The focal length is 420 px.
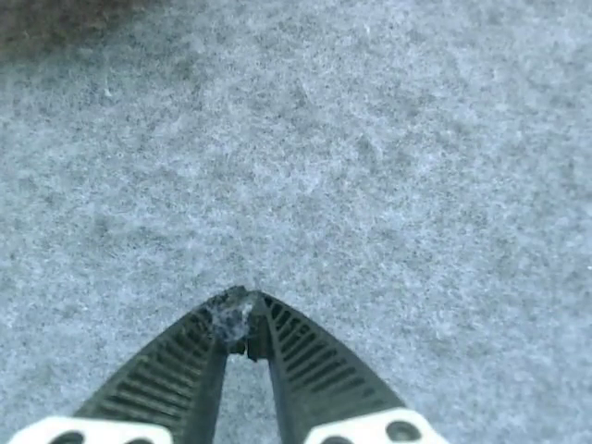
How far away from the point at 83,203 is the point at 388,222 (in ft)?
0.357

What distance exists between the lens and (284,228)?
14.3cm

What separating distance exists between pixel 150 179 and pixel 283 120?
0.052 meters

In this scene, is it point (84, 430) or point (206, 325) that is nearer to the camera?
point (84, 430)

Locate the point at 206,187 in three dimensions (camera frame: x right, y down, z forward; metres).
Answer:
(-0.029, -0.010, 0.149)

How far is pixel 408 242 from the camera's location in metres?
0.137

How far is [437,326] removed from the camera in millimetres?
133

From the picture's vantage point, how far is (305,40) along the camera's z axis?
0.498ft

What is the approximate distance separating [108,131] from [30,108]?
0.115ft

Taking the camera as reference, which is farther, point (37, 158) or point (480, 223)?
point (37, 158)

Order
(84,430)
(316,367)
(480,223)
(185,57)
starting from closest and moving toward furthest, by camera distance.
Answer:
(84,430)
(316,367)
(480,223)
(185,57)

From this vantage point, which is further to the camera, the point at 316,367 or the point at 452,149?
the point at 452,149

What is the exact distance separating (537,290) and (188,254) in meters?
0.113

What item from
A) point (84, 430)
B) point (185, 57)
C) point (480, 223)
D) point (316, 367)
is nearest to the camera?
point (84, 430)

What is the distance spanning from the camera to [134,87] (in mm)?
158

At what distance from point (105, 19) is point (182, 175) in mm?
71

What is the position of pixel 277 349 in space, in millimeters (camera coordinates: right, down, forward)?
(-3, 32, 100)

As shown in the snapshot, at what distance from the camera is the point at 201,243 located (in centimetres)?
14.6

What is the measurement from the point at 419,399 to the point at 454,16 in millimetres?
128

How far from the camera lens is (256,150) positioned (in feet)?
0.487

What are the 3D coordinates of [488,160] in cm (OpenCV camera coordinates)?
(6.5, -1.8, 13.8)

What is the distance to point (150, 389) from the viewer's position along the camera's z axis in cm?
8.7

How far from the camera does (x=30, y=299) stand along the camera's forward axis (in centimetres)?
15.1
